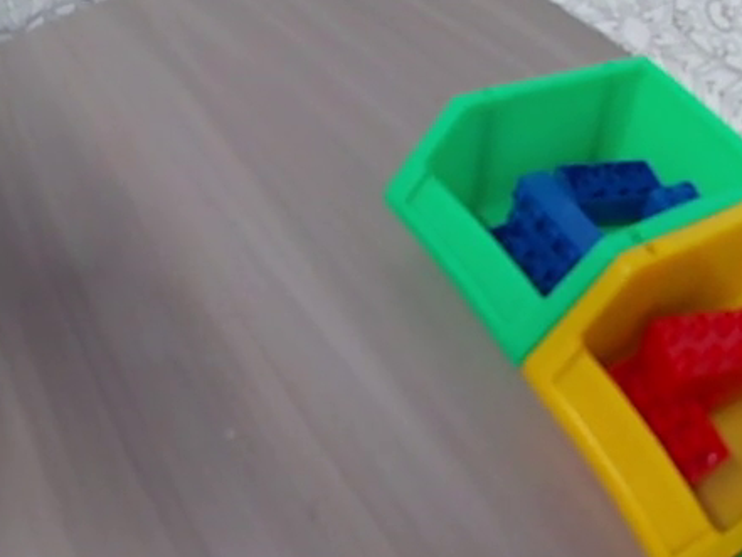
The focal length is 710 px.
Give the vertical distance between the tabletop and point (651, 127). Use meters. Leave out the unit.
0.048
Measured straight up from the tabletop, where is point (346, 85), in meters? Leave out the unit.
0.000
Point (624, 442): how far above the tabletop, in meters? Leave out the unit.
0.043
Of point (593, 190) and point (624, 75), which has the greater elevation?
point (624, 75)
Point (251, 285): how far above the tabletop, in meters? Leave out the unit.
0.000
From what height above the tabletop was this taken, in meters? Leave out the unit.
0.277
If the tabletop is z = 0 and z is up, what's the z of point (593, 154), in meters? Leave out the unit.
0.017
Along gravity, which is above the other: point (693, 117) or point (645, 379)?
point (693, 117)
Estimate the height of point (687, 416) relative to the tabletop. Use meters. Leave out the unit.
0.028
